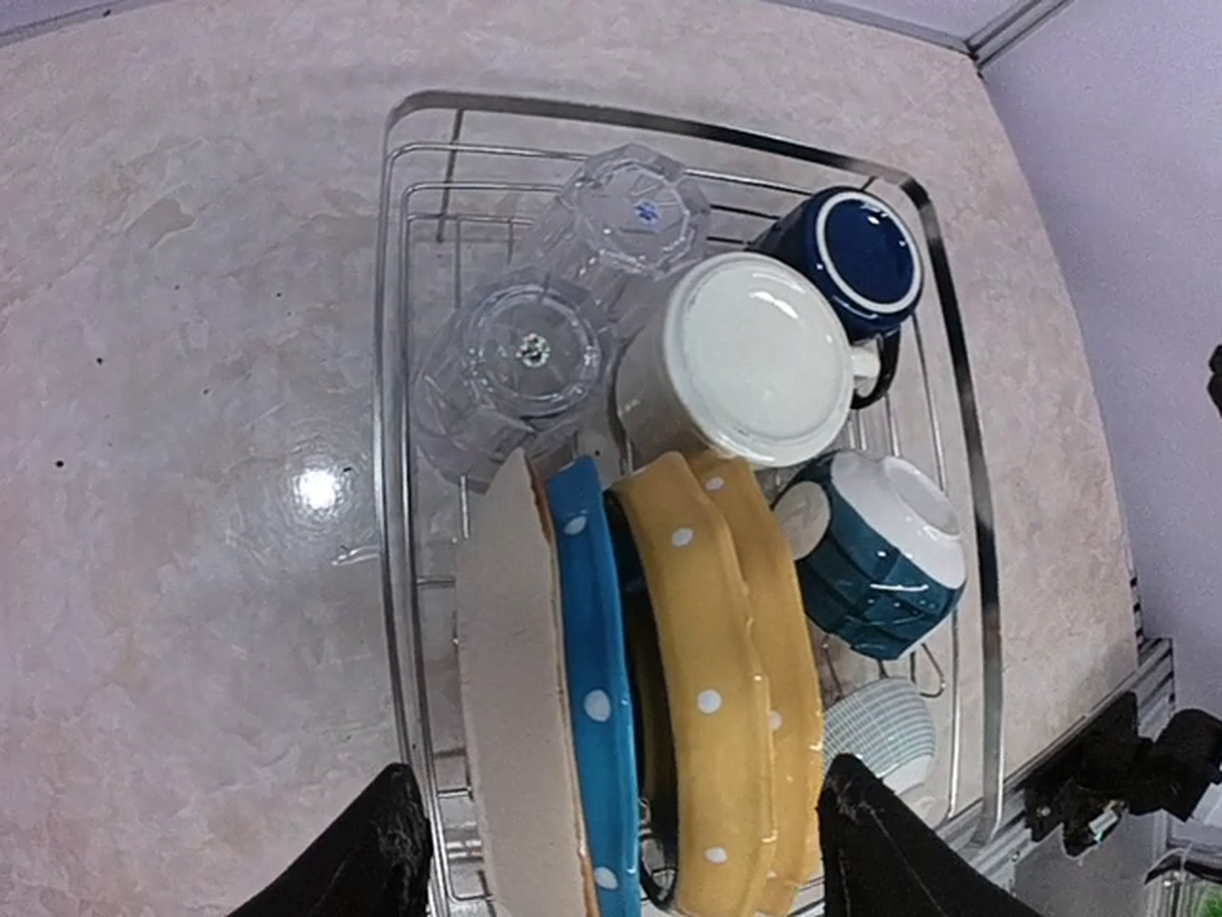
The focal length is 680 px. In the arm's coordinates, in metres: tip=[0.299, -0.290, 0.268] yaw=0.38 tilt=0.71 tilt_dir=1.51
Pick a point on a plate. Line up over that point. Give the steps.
Plate: pixel (596, 658)
Going straight down, the gripper lands at: (526, 717)
Offset right in the image: about 0.019 m
Offset up in the image: about 0.013 m
Image right, in the arm's axes = (cos(yaw), sin(yaw)) = (cos(0.38), sin(0.38)) = (0.929, 0.371)
Image up, in the arm's axes = (-sin(yaw), cos(yaw)) = (-0.371, 0.929)
Move = offset right * image right + offset up * image up = 0.019 * (0.929, 0.371) + 0.013 * (-0.371, 0.929) = (0.013, 0.019) m
New position = tip + move = (0.299, -0.290) + (0.013, 0.019) = (0.312, -0.271) m
Length of the move = sqrt(0.013^2 + 0.019^2) = 0.023 m
Lined up to begin with (within 0.02 m)? 0.023 >= 0.02, so no
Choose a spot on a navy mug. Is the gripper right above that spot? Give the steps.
Navy mug: pixel (842, 239)
Going straight down, the gripper lands at: (526, 717)
Offset right in the image: about 0.179 m
Offset up in the image: about 0.198 m
Image right, in the arm's axes = (cos(yaw), sin(yaw)) = (cos(0.38), sin(0.38)) = (0.929, 0.371)
Image up, in the arm's axes = (-sin(yaw), cos(yaw)) = (-0.371, 0.929)
Move = offset right * image right + offset up * image up = 0.179 * (0.929, 0.371) + 0.198 * (-0.371, 0.929) = (0.093, 0.250) m
New position = tip + move = (0.299, -0.290) + (0.093, 0.250) = (0.392, -0.040) m
Length of the move = sqrt(0.093^2 + 0.250^2) = 0.267 m
Lined up (within 0.02 m)? 0.267 >= 0.02, so no
